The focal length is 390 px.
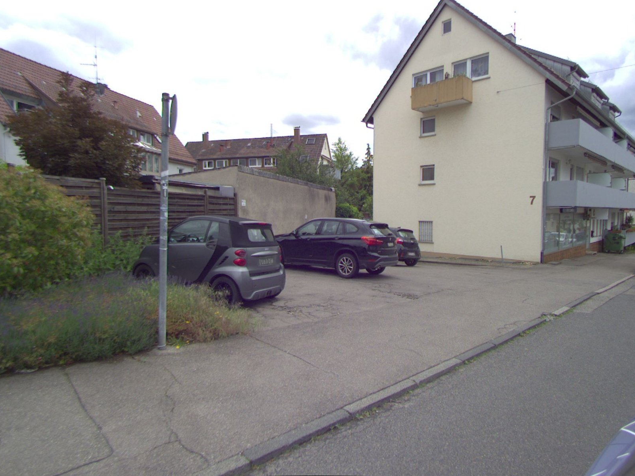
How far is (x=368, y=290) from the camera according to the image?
8.73 metres

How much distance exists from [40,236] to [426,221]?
2095 cm

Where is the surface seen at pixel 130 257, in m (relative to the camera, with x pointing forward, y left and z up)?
(8.19, 3.88, -0.39)

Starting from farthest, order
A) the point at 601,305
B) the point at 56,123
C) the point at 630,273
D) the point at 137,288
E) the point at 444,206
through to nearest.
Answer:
the point at 444,206 → the point at 630,273 → the point at 601,305 → the point at 56,123 → the point at 137,288

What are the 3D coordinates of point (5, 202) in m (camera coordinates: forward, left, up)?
(4.42, 3.50, 0.38)

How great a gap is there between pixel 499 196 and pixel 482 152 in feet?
8.98

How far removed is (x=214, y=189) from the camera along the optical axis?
1228 cm

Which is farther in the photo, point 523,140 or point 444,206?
point 444,206

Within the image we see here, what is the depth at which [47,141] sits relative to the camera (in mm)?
7529

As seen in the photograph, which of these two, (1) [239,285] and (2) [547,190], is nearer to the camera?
(1) [239,285]

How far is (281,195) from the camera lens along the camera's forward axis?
1716 centimetres

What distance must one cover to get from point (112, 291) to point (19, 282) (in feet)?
3.44

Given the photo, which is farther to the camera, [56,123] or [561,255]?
[561,255]

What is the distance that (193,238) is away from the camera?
7.57m

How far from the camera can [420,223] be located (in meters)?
23.6

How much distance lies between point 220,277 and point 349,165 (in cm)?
5798

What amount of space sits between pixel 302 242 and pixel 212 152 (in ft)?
138

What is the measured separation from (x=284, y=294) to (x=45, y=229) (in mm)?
4134

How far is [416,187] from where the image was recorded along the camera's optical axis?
927 inches

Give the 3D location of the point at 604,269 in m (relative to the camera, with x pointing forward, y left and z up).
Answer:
(15.58, -11.32, -1.21)

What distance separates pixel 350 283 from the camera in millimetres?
9486

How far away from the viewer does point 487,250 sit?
20758 mm

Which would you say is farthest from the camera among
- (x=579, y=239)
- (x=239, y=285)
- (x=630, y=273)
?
(x=579, y=239)
